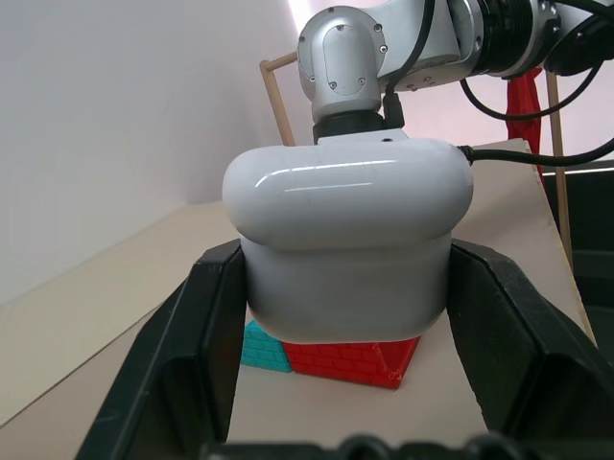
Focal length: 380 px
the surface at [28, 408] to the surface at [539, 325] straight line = 37.2 centimeters.
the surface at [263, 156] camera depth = 7.8 centimeters.
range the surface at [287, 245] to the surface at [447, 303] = 4.2 centimeters.
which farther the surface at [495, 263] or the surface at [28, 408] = The surface at [28, 408].
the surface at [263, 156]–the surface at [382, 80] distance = 20.3 centimeters.
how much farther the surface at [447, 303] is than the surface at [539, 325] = 3.0 centimeters.
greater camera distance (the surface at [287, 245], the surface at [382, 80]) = The surface at [382, 80].
